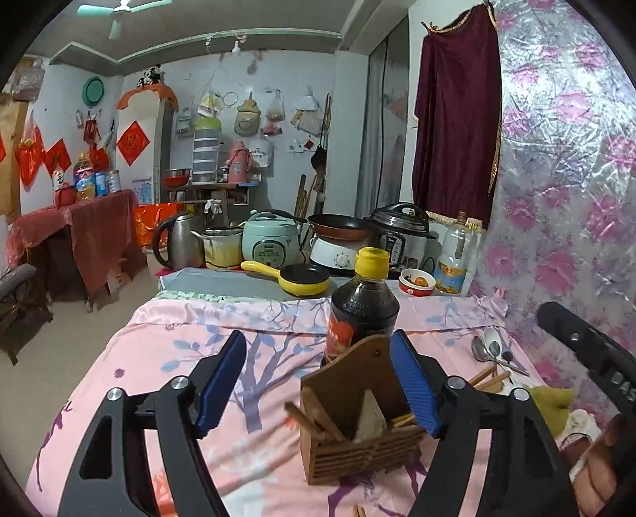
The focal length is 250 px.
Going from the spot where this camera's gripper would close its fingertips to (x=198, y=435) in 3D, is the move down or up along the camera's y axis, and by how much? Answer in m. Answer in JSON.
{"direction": "down", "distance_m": 0.020}

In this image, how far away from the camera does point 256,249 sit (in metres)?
0.821

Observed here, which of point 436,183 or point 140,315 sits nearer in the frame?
point 140,315

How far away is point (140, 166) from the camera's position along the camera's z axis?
5.469ft

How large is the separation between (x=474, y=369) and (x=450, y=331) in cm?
13.9

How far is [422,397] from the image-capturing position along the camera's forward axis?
8.0cm

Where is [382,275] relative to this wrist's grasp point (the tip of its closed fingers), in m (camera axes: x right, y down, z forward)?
(0.063, -0.030, 0.108)

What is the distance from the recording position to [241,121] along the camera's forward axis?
1912mm

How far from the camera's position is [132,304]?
137.7 cm

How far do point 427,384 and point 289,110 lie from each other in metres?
2.488

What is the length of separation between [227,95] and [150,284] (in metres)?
1.910

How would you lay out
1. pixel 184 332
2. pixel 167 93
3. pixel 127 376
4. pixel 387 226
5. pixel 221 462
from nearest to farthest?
pixel 221 462 → pixel 127 376 → pixel 184 332 → pixel 387 226 → pixel 167 93

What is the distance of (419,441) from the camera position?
0.754ft

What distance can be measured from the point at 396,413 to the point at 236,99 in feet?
8.547

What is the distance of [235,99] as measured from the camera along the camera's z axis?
185.5 cm

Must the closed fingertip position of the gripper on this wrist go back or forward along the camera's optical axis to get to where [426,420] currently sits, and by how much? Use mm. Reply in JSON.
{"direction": "back", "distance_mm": 60}

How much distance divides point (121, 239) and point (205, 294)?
4.810 ft

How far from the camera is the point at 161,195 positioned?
192.1 centimetres

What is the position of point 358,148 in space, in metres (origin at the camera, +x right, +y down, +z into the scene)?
(0.364, -1.119, 2.035)

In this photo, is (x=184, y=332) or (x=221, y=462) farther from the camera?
(x=184, y=332)

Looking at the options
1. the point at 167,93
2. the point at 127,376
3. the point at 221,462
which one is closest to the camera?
the point at 221,462

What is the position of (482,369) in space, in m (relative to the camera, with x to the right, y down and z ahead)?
(0.356, 0.214, 0.414)

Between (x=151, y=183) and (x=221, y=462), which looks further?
(x=151, y=183)

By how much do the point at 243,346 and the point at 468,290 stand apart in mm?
829

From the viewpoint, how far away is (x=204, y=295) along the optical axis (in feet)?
2.060

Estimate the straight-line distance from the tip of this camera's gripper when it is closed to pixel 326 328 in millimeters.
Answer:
416

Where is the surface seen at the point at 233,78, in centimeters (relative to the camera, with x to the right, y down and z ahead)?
(-84.5, -189.8, 175.9)
